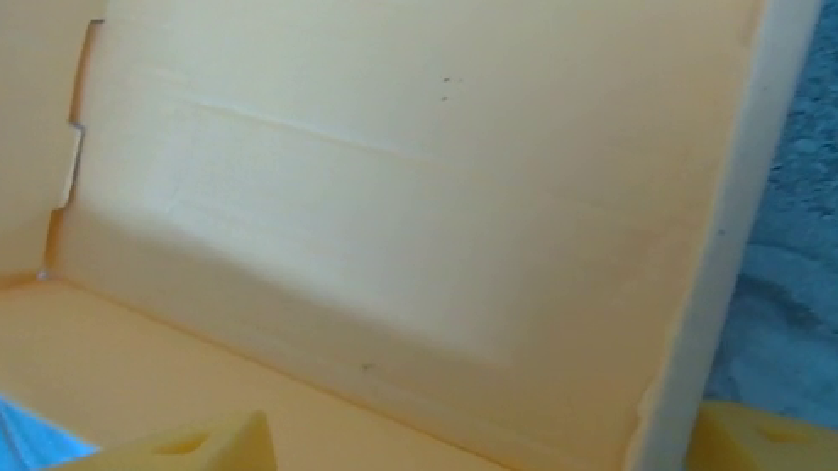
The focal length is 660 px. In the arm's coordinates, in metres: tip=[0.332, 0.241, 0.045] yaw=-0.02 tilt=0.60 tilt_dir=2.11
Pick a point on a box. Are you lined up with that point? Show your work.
Box: pixel (358, 102)
Where the gripper would land if lowered vertically: (532, 388)
Gap right in the picture ≈ -0.034 m
Gap up in the picture ≈ 0.055 m
Picture right, in the arm's axes = (cos(yaw), sin(yaw)) = (cos(-0.02), sin(-0.02)) = (1.000, -0.020)
Picture up, in the arm's axes = (-sin(yaw), cos(yaw)) = (0.020, 1.000)
Move = gap right · picture right + gap up · picture up = -0.034 · (1.000, -0.020) + 0.055 · (0.020, 1.000) = (-0.033, 0.056) m
Target = tip + move = (0.332, 0.241) + (-0.033, 0.056) = (0.299, 0.297) m
Length of the move = √((-0.033)² + 0.056²) = 0.065 m
Lined up (within 0.02 m)? 0.065 ≥ 0.02, so no
